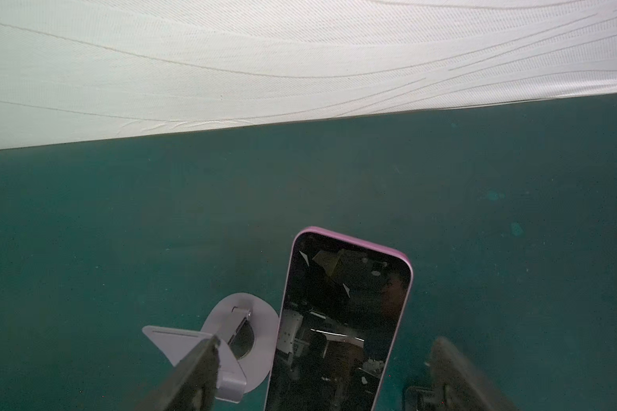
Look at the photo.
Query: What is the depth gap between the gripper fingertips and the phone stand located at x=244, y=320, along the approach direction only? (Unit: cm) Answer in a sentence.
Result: Only counting the approach direction, the phone stand located at x=244, y=320 is forward of the fingertip plane by 12.1 centimetres.
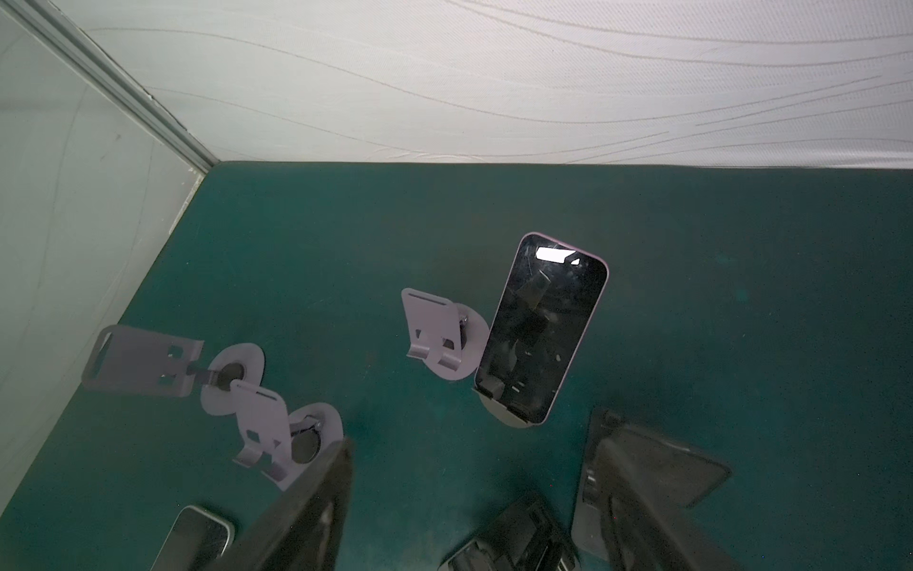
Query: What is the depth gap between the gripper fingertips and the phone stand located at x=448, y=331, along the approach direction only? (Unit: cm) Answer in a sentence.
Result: Only counting the approach direction, the phone stand located at x=448, y=331 is forward of the fingertip plane by 18.9 centimetres.
